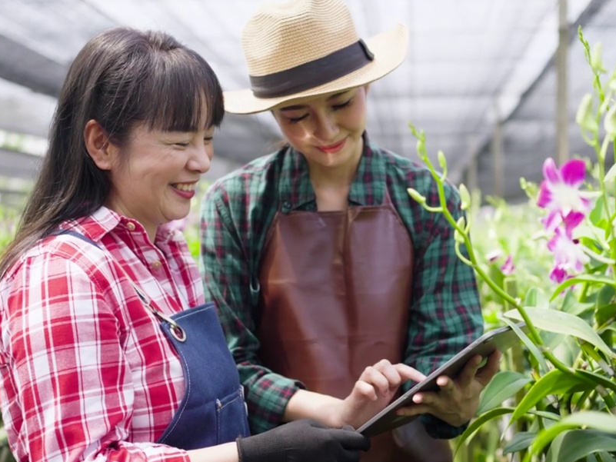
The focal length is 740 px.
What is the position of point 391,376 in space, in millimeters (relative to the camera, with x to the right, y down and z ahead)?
(106, 183, 929)

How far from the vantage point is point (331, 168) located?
47.4 inches

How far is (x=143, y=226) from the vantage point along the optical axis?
933 millimetres

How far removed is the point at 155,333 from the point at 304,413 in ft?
0.98

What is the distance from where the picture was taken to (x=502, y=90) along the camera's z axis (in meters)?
5.85

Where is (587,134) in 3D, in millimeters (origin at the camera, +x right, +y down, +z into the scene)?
(272, -94, 717)

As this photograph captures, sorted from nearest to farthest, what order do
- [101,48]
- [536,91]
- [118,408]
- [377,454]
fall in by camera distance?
[118,408], [101,48], [377,454], [536,91]

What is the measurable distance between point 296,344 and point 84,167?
42cm

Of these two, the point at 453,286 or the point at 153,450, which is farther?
the point at 453,286

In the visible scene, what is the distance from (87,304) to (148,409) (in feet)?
0.45

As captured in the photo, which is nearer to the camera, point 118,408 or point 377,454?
point 118,408

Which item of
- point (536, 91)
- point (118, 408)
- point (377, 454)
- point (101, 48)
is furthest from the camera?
point (536, 91)

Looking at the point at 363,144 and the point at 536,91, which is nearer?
the point at 363,144

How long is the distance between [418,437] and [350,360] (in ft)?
0.55

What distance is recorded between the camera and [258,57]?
112cm

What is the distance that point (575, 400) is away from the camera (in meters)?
1.09

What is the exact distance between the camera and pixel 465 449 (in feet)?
5.10

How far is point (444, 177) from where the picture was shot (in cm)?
83

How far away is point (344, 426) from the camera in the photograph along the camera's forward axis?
0.96m

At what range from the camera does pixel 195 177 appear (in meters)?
0.91

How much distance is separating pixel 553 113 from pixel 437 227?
500cm

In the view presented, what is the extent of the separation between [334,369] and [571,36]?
3.12 meters

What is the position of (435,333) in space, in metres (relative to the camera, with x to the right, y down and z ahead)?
(0.20, 0.16, 1.14)
